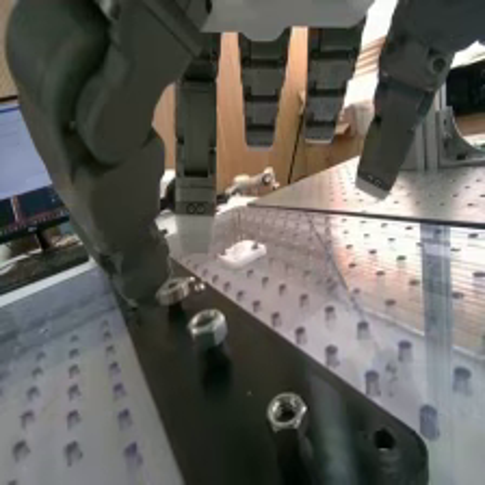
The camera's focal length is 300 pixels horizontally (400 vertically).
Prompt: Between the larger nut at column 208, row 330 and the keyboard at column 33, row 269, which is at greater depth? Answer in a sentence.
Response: In this photo, of the larger nut at column 208, row 330 and the keyboard at column 33, row 269, the more distant one is the keyboard.

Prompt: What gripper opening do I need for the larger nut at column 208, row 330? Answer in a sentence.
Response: The larger nut at column 208, row 330 is roughly 0.018 m across.

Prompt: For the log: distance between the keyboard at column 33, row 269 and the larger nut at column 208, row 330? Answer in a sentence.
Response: Taking depth into account, the keyboard at column 33, row 269 and the larger nut at column 208, row 330 are 0.874 m apart.

